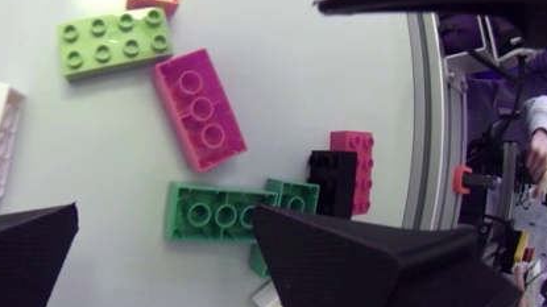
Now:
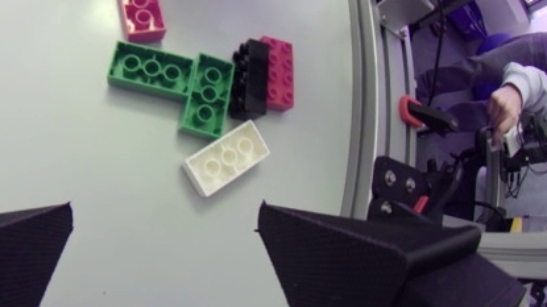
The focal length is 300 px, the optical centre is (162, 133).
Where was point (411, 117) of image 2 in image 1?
[463, 189]
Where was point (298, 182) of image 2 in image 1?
hidden
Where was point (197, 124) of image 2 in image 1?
hidden
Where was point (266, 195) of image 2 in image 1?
hidden
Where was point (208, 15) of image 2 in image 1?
[280, 101]
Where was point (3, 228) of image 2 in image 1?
on the gripper
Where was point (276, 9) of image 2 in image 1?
[349, 75]
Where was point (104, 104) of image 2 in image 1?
[162, 255]
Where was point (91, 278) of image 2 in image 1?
out of view
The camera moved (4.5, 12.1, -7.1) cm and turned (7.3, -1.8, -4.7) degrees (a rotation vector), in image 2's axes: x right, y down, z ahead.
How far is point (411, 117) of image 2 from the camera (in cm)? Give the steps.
In image 1: (463, 189)
Lens distortion: too large to triangulate
Estimated depth ~ 23.3 cm
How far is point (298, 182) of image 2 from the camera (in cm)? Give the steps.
In image 1: hidden, so can't triangulate
Estimated depth ~ 25.2 cm
